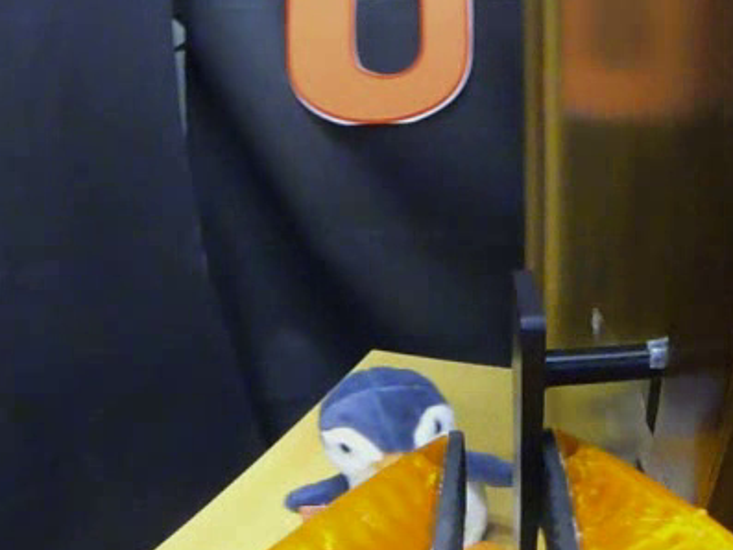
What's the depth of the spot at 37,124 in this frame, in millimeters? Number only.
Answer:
593
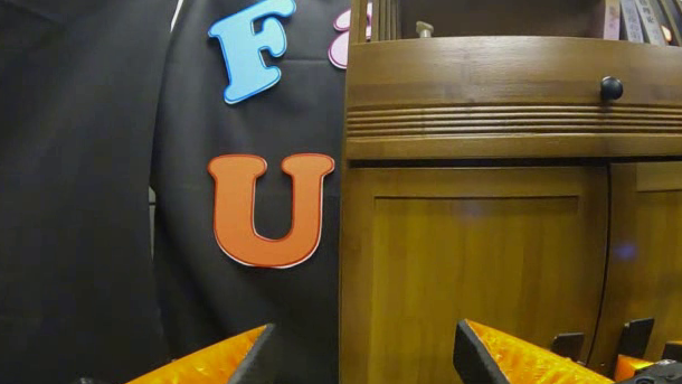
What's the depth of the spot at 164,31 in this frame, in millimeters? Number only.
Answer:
708
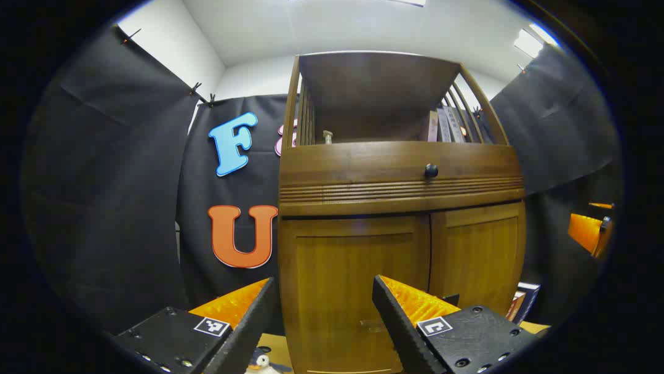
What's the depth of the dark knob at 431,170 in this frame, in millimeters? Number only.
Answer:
292
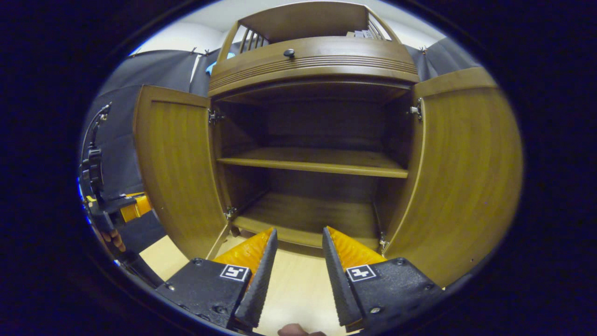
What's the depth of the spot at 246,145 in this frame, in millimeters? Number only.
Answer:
536
